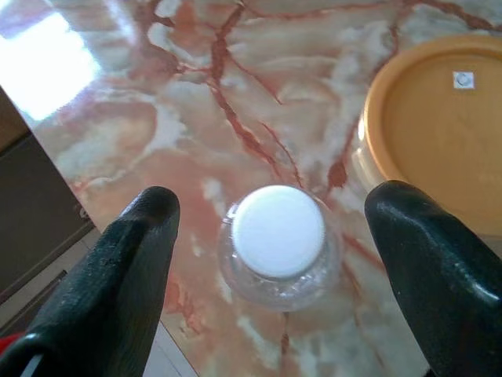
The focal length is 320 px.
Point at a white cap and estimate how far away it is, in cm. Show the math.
Pixel: (278, 224)
Opposite edges: (231, 231), (324, 231)
Span in pixels = 324 - 231 = 93 px
Real span ≈ 2.8 cm
Depth = focal length × real span / span in pixels = 320 × 2.8 / 93 = 9.6 cm
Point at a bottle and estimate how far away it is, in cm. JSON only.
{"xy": [279, 257], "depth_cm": 9.3}
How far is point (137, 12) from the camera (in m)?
0.305
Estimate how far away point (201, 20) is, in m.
0.295
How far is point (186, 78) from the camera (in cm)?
27.6
